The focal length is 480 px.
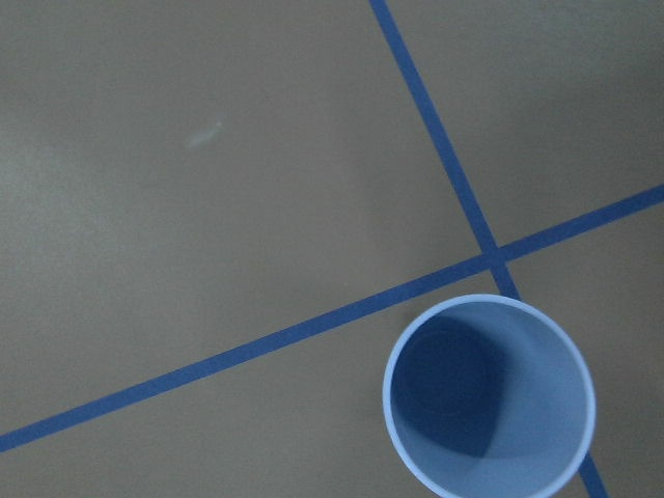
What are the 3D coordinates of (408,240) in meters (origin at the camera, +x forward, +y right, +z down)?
(0.301, 0.047, -0.007)

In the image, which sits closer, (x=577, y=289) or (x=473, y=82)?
(x=577, y=289)

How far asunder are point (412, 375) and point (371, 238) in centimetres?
8.6

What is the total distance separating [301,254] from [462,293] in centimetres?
10.2

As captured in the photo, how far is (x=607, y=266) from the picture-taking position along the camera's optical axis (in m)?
0.29

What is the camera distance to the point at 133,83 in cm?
32.9

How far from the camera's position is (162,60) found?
1.082ft

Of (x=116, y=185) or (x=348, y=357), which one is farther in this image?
(x=116, y=185)

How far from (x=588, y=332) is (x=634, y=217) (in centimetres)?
7.7

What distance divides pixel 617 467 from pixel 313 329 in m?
0.19

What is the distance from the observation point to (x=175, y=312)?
304mm

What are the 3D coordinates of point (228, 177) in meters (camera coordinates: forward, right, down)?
(0.315, -0.068, -0.048)

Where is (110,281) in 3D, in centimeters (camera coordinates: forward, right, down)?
(31.0, -14.3, 1.9)

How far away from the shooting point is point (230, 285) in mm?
305

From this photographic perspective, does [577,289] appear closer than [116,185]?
Yes

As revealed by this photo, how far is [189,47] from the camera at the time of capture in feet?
1.08

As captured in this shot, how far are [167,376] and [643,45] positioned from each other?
0.37 meters

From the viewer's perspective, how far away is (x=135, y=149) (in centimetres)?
32.2

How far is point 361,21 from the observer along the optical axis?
0.32 m

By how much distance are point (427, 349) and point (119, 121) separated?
25.1 centimetres

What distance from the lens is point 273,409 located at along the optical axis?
29.2cm
